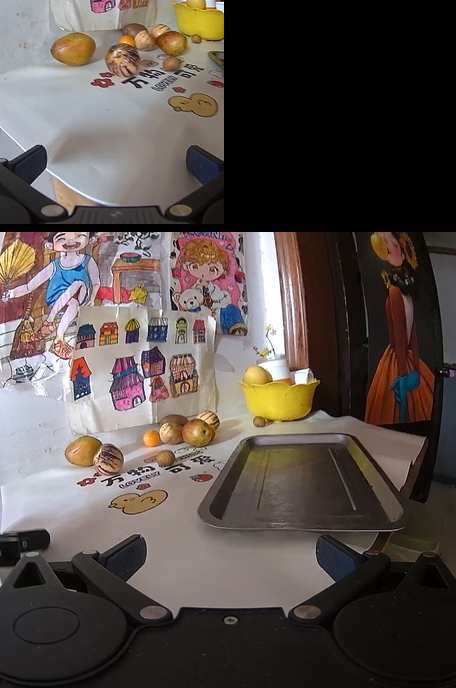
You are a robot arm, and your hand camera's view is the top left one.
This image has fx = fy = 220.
Any idea how wide the striped melon @ 122,60 is? (in metres)
Answer:
0.051m
What's the depth of the yellow bowl @ 203,21 in this frame? (in metres)
Answer:
0.565m
what's the real distance the small brown fruit @ 171,63 to the reddish-green mango @ 171,43
(in metres)
Answer:
0.087m
